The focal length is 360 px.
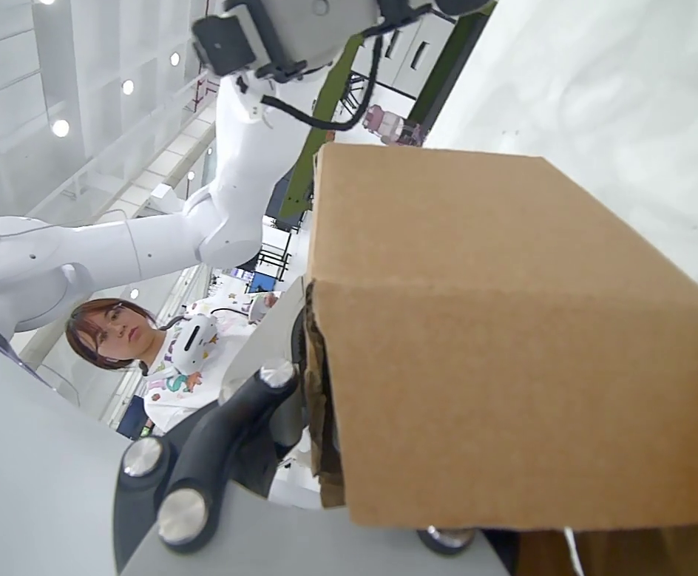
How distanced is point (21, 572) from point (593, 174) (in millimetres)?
528

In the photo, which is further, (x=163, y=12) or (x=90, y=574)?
(x=163, y=12)

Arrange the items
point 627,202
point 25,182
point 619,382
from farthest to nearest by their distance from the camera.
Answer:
point 25,182 > point 627,202 > point 619,382

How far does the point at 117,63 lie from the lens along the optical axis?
417.2 cm

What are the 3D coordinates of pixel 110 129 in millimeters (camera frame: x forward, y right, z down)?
(4482, -3258, -2170)

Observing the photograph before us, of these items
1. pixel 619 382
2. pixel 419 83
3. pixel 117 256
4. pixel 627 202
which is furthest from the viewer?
pixel 419 83

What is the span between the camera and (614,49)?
212 millimetres

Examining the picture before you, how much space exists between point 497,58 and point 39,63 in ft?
17.353

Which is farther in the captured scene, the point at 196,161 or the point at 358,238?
the point at 196,161

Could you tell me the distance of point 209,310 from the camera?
94.7 centimetres

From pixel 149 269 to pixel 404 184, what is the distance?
46.4cm

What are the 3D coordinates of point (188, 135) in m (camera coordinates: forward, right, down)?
(5.157, -2.467, -2.346)

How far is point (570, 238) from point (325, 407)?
68mm

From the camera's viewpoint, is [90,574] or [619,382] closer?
[619,382]

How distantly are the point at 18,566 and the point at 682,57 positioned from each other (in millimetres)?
582

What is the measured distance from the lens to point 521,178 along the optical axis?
0.348 feet

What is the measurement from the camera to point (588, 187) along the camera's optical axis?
21.8cm

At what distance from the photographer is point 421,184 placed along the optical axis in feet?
0.328

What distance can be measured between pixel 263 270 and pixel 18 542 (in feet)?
15.354

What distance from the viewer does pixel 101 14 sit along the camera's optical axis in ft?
12.088

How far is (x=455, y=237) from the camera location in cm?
7.8

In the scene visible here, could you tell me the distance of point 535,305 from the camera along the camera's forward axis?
0.209ft

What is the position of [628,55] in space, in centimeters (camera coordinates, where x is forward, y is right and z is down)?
(20.1, 17.5, -14.5)
